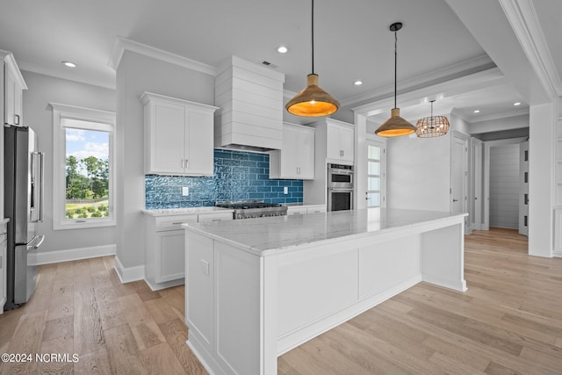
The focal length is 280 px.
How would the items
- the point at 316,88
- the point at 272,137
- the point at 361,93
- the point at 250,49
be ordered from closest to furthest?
the point at 316,88 < the point at 250,49 < the point at 272,137 < the point at 361,93

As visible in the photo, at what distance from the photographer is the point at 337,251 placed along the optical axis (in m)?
1.64

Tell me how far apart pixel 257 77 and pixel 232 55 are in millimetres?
480

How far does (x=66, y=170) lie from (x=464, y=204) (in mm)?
8255

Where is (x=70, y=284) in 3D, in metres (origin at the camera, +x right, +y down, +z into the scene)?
(-2.45, 1.13, 3.23)

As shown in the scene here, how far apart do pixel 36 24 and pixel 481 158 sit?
9.43m

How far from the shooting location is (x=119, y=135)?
366cm

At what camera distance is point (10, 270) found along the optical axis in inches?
104

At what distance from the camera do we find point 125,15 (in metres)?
2.85

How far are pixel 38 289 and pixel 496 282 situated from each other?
17.4 feet

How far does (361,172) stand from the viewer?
5480 mm

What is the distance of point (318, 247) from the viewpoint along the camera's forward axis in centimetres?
152

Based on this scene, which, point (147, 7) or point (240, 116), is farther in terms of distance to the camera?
point (240, 116)

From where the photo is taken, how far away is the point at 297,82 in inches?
181

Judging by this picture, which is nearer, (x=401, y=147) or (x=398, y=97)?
(x=398, y=97)

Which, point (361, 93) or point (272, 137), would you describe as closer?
point (272, 137)

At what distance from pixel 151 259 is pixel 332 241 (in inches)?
96.8

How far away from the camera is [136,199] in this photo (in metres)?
3.46

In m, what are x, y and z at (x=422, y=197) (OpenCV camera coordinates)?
(3.45, 0.23, 6.75)

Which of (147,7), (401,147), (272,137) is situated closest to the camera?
(147,7)

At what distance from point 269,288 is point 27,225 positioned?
285 cm

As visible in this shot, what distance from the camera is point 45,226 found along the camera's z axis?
13.4ft

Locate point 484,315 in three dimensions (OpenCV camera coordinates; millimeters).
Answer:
(1816, 1145, 2480)
